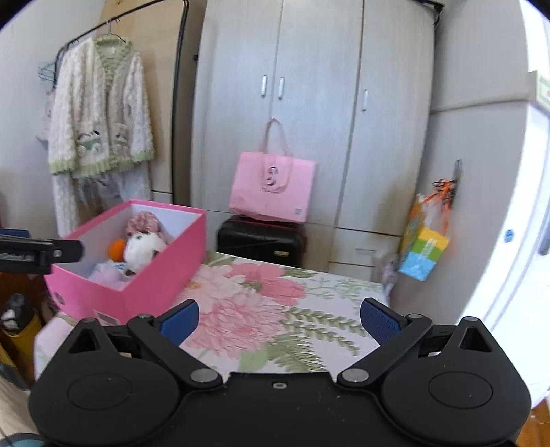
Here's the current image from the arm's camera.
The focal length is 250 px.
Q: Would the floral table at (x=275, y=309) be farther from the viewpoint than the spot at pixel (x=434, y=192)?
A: No
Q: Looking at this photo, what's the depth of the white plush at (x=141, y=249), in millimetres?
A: 353 millimetres
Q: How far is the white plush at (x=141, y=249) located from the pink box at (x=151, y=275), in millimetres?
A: 54 millimetres
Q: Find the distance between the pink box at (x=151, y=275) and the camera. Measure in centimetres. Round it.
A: 33 centimetres
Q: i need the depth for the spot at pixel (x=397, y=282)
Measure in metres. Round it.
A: 1.13 metres
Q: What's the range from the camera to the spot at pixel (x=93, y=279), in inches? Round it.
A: 15 inches
